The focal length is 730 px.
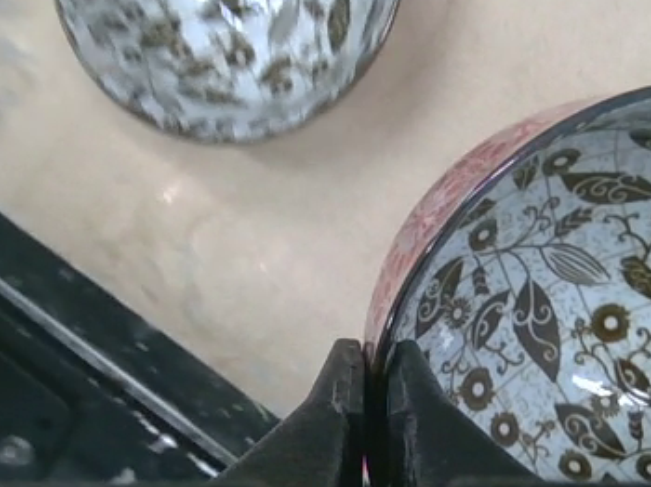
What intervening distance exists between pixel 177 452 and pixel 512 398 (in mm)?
188

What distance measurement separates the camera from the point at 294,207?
11.62 inches

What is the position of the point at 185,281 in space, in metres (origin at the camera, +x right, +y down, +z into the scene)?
(-0.059, 0.016, 0.313)

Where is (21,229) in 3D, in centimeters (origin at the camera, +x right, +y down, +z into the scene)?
(-13.4, -0.6, 33.3)

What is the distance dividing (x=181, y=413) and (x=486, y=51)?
0.666ft

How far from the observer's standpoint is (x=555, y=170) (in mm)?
168

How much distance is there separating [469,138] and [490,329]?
0.365 feet

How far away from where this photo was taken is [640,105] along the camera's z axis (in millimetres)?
140

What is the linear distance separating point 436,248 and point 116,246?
21.9 cm

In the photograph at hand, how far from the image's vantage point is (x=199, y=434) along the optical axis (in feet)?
1.08

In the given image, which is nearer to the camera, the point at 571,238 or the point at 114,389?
the point at 571,238

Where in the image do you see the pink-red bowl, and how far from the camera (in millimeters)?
(624, 289), 183 millimeters

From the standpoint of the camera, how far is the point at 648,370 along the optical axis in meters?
0.18

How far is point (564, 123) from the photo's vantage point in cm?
13.2

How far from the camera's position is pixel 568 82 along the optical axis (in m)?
0.26

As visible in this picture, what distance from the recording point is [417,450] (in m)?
0.09

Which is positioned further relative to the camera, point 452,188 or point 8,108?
point 8,108

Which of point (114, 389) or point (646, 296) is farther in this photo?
point (114, 389)
